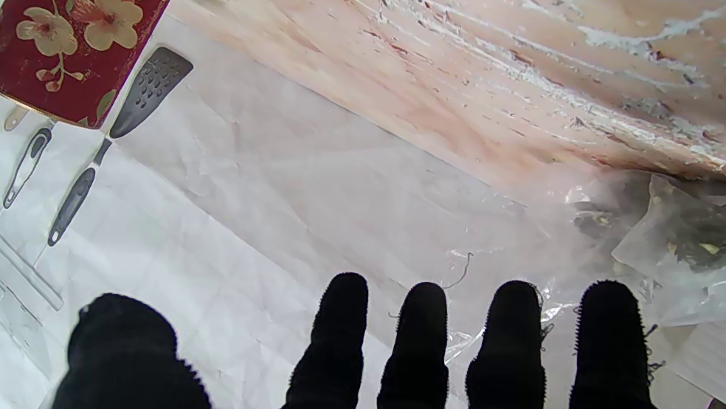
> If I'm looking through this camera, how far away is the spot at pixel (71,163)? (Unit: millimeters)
690 mm.
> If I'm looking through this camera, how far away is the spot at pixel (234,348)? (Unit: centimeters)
55.2 cm.
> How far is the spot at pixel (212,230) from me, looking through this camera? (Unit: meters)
0.603 m.
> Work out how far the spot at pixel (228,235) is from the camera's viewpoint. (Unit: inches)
23.4 in.
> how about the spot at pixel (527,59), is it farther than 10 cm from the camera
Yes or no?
Yes.
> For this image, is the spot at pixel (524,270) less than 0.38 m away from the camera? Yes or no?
No.
